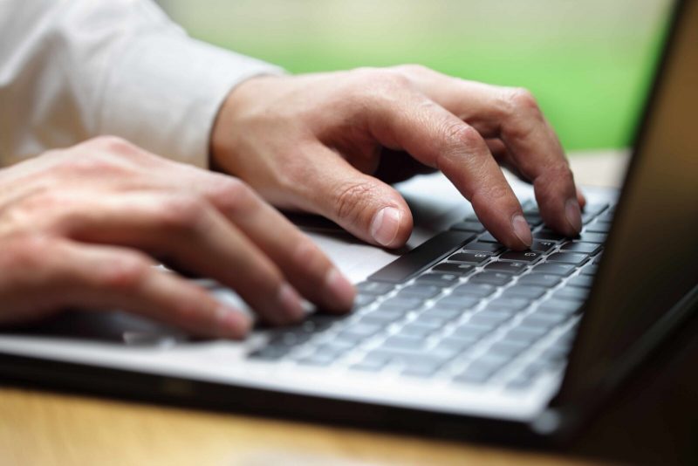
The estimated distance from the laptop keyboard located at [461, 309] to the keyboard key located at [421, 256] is 113 mm.
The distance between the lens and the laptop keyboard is 663 mm.
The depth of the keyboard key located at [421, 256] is 773 mm.
